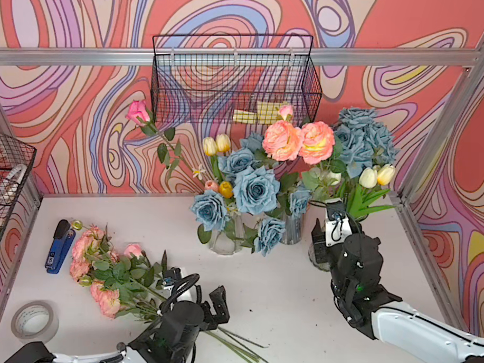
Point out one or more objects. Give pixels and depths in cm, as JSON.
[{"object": "magenta rosebud stem", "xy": [138, 110], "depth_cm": 83.4}, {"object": "blue stapler", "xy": [64, 235], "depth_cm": 108.2}]
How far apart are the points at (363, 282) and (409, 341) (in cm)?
12.5
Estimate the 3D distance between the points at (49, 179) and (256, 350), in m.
0.812
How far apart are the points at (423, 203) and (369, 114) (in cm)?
52.7
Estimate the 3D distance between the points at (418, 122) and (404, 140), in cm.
6.1
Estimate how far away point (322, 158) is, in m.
0.719
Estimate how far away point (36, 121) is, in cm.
105.9
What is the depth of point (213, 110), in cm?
105.8
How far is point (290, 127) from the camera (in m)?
0.708
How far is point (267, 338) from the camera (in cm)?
92.4
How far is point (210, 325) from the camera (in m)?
0.780
